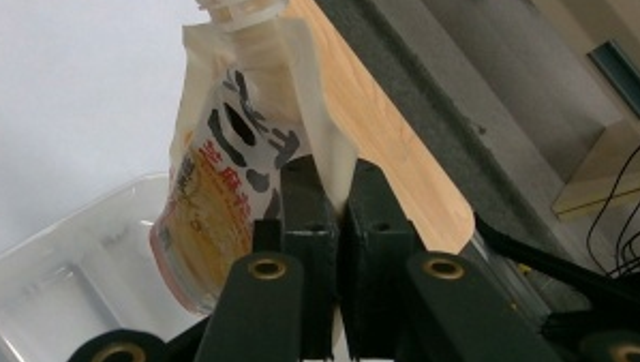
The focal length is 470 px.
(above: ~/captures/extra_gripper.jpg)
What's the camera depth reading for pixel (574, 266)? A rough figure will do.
approximately 115 cm
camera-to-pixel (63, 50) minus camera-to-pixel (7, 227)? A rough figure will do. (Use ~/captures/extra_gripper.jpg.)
approximately 5 cm
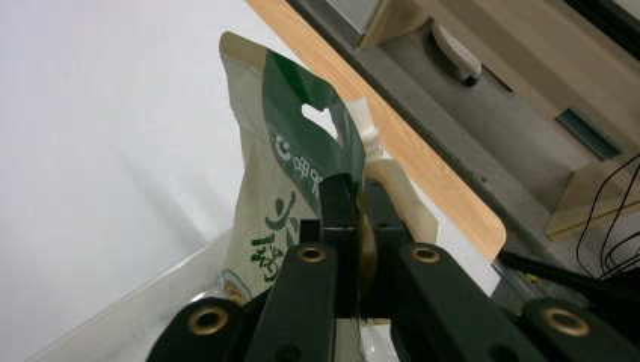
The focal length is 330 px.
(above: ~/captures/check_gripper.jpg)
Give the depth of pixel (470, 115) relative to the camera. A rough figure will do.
approximately 158 cm
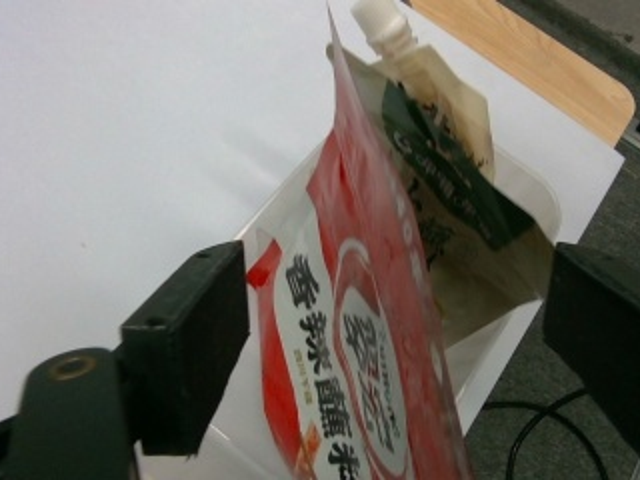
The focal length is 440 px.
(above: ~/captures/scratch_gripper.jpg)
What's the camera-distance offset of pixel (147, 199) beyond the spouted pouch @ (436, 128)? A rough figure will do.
approximately 15 cm
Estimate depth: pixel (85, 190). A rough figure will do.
approximately 32 cm
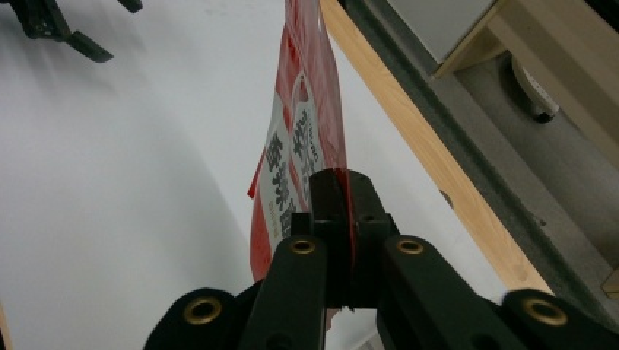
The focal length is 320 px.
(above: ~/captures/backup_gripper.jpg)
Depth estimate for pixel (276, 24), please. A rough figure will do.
approximately 52 cm
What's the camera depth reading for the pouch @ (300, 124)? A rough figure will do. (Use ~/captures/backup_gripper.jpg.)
approximately 15 cm
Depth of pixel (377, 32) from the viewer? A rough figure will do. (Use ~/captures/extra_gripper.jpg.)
approximately 138 cm
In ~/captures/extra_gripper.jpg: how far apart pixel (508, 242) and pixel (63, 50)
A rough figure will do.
approximately 118 cm
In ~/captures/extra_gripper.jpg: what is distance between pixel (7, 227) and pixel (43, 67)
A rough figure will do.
approximately 10 cm
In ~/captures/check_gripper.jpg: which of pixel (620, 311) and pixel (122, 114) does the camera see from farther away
pixel (620, 311)
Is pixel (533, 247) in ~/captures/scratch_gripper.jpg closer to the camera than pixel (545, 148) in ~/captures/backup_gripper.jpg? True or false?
true
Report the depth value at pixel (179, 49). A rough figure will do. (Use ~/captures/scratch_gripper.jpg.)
approximately 36 cm
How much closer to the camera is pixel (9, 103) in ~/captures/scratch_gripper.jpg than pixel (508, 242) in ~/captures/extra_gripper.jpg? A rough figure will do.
90 cm
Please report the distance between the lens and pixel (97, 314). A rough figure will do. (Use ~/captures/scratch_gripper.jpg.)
approximately 29 cm
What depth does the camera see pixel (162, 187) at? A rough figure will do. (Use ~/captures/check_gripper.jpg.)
approximately 26 cm
